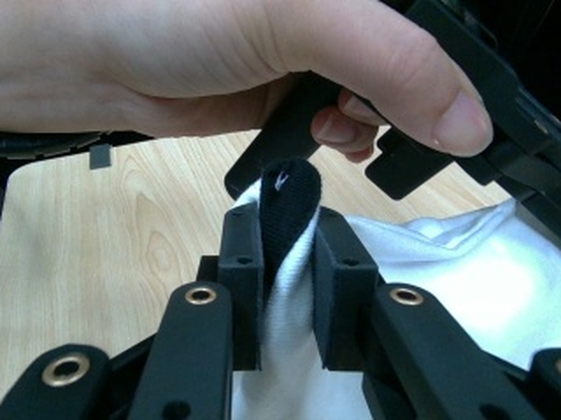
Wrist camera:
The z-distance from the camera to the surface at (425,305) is 2.7 inches.
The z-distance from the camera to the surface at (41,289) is 10.2 inches.
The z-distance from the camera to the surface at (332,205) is 13.7 inches.
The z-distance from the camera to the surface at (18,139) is 5.0 inches.
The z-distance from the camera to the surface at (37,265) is 10.9 inches.
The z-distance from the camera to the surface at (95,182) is 14.2 inches.
